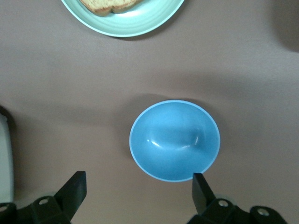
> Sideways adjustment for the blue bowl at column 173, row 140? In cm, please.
Right: 5.1 cm
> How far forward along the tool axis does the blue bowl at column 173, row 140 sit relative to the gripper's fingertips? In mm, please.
158 mm
